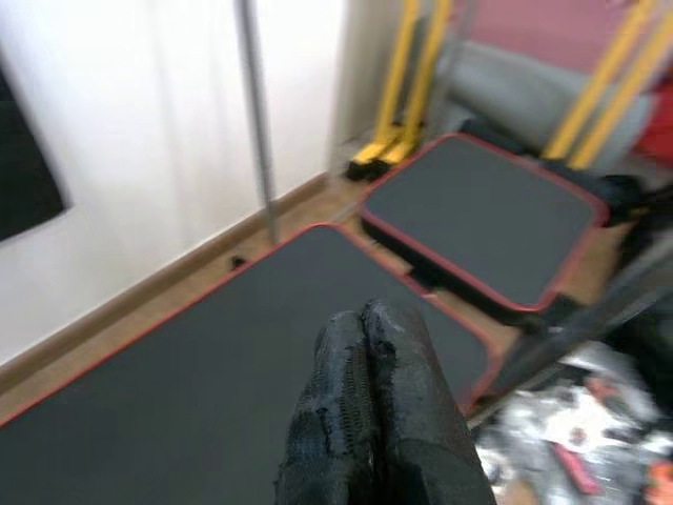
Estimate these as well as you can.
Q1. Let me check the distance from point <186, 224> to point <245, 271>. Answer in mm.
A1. 541 mm.

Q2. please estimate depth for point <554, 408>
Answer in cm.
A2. 88.8 cm.

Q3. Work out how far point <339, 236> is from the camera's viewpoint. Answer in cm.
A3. 56.4 cm.

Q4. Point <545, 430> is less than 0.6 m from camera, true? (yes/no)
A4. No.

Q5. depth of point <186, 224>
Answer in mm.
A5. 983 mm.

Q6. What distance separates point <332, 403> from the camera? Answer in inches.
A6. 2.6 in.

